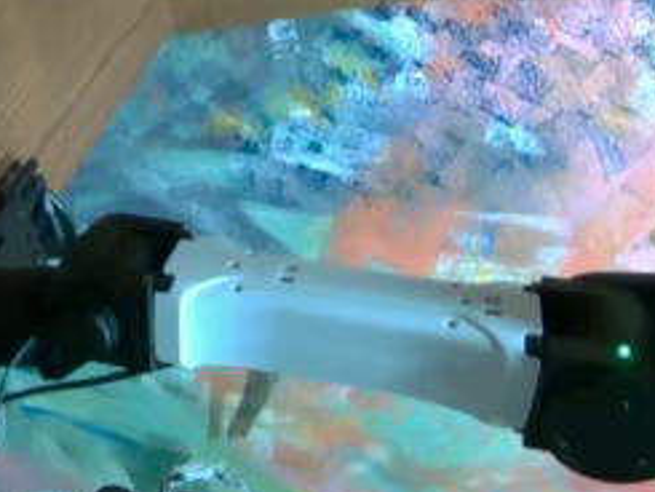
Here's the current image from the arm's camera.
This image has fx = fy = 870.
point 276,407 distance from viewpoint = 1392 millimetres
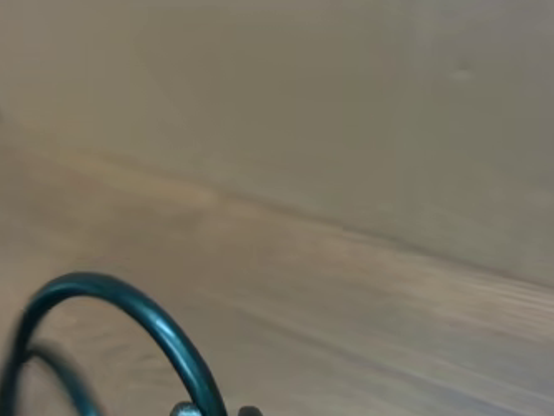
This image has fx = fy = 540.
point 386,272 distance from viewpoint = 616 millimetres
